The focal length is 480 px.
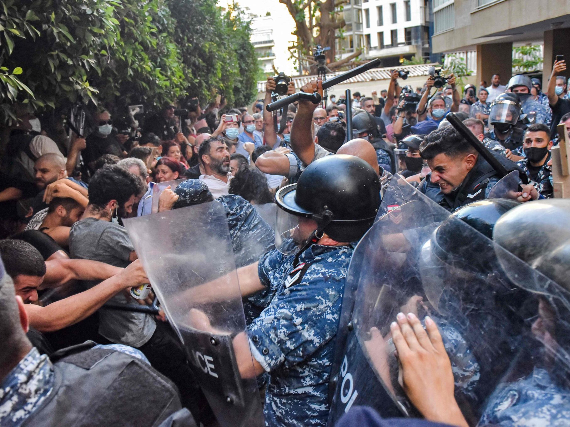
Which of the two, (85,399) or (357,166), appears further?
(357,166)

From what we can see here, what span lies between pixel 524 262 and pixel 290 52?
108ft

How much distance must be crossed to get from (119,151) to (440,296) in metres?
6.18

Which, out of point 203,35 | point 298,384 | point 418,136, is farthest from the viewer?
point 203,35

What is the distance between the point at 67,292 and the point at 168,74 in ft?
17.8

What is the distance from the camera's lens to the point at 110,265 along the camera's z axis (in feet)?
9.19

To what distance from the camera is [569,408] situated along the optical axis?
1085mm

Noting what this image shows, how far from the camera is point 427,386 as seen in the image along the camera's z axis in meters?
1.19

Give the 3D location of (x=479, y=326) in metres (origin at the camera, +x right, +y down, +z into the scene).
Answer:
(0.50, 0.29, 1.24)

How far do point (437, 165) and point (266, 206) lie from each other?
4.44 feet

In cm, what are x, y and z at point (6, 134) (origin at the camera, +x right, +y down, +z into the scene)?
(-306, -87, 529)

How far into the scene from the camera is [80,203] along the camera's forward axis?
11.8 ft

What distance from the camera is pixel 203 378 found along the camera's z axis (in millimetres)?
1816

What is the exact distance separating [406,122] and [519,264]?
8103mm

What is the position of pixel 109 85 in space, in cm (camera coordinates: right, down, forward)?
(-222, -163, 611)

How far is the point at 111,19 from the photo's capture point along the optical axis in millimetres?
4913

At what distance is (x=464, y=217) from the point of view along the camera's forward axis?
5.90 feet

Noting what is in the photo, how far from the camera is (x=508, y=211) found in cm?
161

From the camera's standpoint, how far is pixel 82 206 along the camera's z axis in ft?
11.8

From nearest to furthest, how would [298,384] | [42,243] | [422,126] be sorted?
[298,384] < [42,243] < [422,126]

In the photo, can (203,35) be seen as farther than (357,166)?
Yes

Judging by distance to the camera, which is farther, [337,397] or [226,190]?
[226,190]

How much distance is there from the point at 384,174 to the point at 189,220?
2535 millimetres
